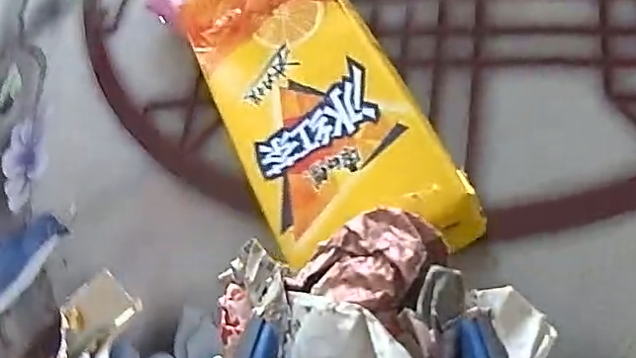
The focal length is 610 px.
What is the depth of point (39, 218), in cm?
26.4
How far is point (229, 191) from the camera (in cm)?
23.3
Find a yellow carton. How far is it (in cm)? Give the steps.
Position in the image: (332, 137)
Opposite edges: (244, 170), (399, 77)
Span in pixels = sqrt((399 - 244)^2 + (170 - 77)^2) = 181 px
True span ≈ 5.6 cm
Distance from the camera = focal length * true span / span in pixels = 610 * 5.6 / 181 = 18.9 cm
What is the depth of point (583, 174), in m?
0.19
